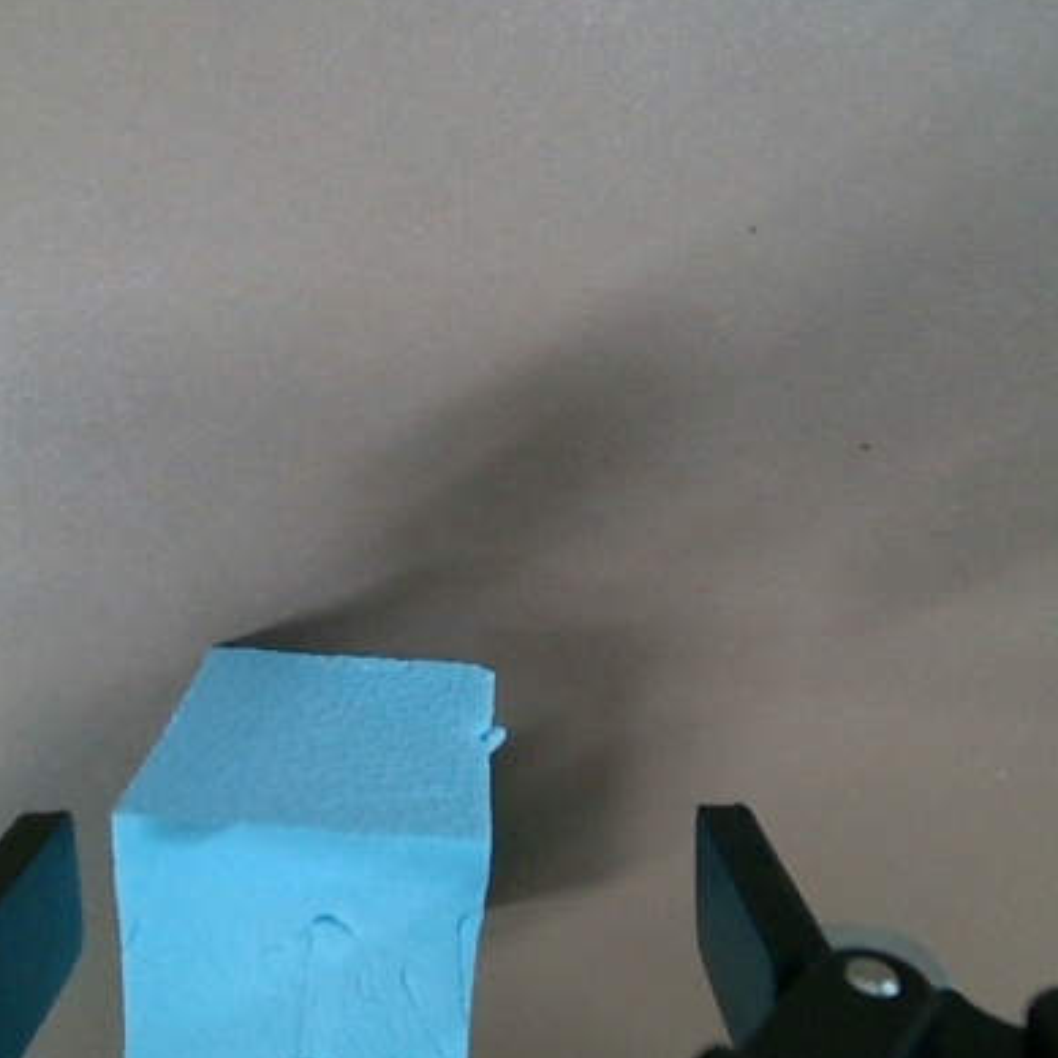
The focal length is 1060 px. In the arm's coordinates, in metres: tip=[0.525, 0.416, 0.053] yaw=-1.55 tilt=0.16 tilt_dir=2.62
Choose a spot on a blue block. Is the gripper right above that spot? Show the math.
Blue block: at (303, 828)
Spot straight below the gripper: (388, 827)
Error right in the picture ≈ -0.012 m
Error up in the picture ≈ 0.007 m
Picture right, in the arm's axes = (cos(yaw), sin(yaw)) = (cos(-1.55), sin(-1.55)) = (0.021, -1.000)
Picture up, in the arm's axes = (-sin(yaw), cos(yaw)) = (1.000, 0.021)
Move = error right × picture right + error up × picture up = -0.012 × (0.021, -1.000) + 0.007 × (1.000, 0.021) = (0.007, 0.012) m
Goal = tip + move = (0.525, 0.416) + (0.007, 0.012) = (0.532, 0.428) m
Length of the move = √(0.007² + 0.012²) = 0.014 m
Lined up (within 0.02 m)? 0.014 < 0.02, so yes
